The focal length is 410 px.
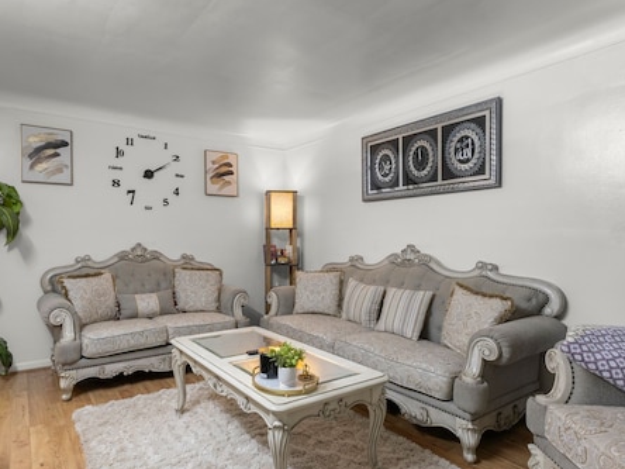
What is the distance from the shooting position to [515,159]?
3.09m

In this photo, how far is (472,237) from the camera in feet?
10.8

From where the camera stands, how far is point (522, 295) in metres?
2.79

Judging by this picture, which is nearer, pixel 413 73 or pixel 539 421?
pixel 539 421

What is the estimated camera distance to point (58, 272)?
140 inches

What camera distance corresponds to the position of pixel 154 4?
2097 mm

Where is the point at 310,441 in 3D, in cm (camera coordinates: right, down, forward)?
(-2, 121, 234)

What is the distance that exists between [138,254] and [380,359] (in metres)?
2.71

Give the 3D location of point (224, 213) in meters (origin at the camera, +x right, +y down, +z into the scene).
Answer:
(-1.07, -0.25, 4.76)

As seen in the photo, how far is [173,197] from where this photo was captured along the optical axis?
14.4 ft

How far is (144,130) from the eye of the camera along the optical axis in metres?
4.20

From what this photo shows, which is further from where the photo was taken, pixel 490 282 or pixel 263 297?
pixel 263 297

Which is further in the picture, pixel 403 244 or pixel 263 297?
pixel 263 297

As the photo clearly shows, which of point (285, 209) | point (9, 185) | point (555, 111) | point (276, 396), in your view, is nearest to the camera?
point (276, 396)

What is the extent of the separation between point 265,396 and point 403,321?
1.51m

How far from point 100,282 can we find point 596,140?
3.82 meters

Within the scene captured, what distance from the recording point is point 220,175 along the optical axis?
4.72m

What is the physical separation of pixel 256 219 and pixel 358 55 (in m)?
2.59

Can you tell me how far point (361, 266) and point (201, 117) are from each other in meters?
2.21

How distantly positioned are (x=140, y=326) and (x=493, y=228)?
2904 mm

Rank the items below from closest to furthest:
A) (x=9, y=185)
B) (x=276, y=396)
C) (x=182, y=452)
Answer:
1. (x=276, y=396)
2. (x=182, y=452)
3. (x=9, y=185)

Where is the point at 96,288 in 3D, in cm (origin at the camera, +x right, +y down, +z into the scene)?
(-191, 47, 337)

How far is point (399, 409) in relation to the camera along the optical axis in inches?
113
